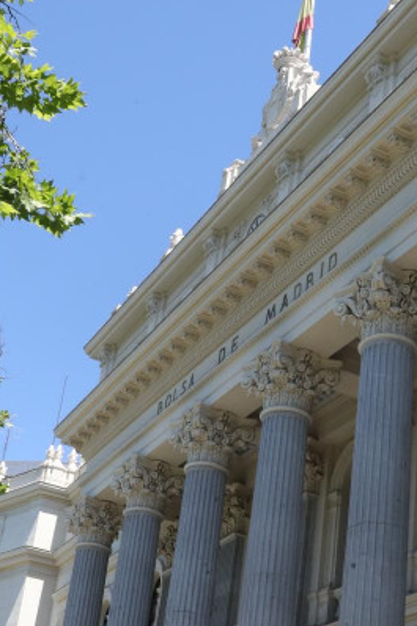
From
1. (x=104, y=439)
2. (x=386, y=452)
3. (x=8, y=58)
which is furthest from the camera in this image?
(x=104, y=439)

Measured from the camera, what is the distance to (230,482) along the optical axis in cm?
2867

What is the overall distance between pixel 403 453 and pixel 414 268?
120 inches

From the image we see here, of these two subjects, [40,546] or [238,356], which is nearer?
[238,356]

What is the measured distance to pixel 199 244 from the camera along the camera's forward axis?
27.6 metres

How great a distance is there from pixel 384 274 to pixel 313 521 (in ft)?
30.1

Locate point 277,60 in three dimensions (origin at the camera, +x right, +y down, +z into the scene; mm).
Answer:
(1662, -5941, 29247)

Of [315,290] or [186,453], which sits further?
[186,453]

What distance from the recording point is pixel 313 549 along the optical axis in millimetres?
25577

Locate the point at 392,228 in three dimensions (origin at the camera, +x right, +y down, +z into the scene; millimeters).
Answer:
(2862, -1301, 18812)

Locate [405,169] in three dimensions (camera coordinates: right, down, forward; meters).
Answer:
(3.04, -2.21, 18.77)

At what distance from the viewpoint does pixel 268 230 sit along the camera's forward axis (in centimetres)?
2192

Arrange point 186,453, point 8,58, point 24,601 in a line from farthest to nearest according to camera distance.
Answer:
point 24,601
point 186,453
point 8,58

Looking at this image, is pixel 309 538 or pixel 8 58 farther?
pixel 309 538

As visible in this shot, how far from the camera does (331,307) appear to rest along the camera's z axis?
19956 millimetres

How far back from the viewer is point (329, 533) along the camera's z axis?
25.5m

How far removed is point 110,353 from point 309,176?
44.8 feet

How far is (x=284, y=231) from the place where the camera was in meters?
21.6

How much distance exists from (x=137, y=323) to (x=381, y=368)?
562 inches

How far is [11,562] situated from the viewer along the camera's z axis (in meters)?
41.7

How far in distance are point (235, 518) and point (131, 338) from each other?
5838mm

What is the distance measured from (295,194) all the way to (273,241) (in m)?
1.21

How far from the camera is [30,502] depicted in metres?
42.6
